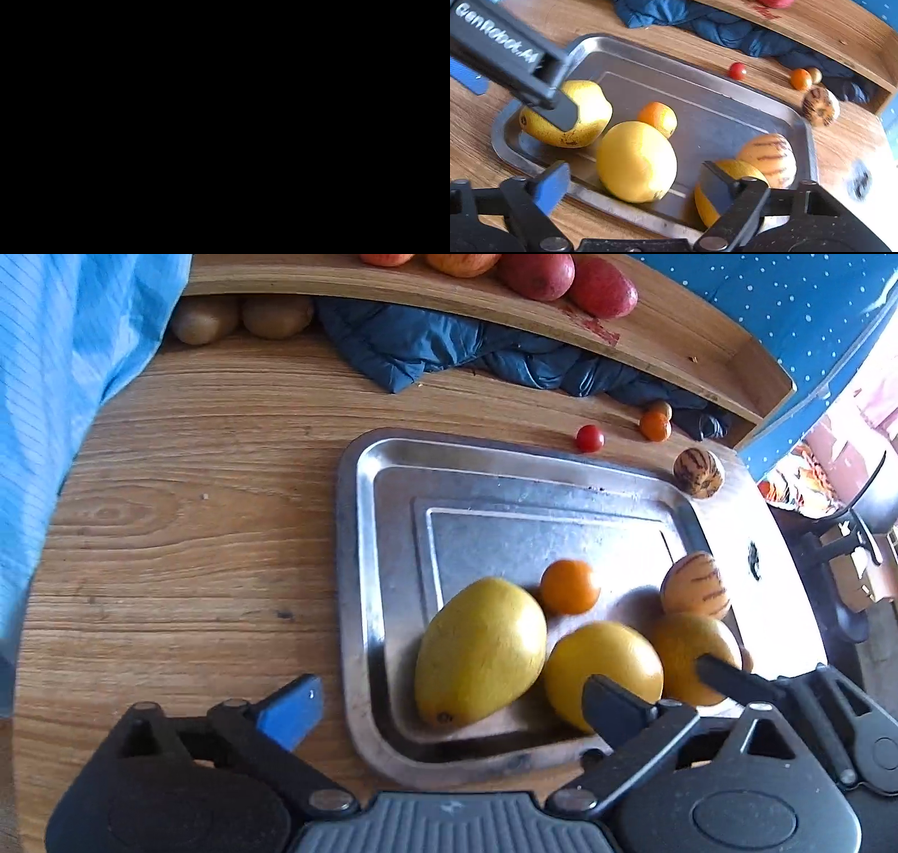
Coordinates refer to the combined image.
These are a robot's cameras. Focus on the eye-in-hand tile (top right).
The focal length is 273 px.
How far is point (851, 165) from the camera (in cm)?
25.3
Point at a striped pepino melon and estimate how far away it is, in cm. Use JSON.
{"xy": [771, 157], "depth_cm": 19.3}
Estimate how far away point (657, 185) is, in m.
0.171
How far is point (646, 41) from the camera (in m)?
0.363
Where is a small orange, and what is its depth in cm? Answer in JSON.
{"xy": [658, 118], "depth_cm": 22.7}
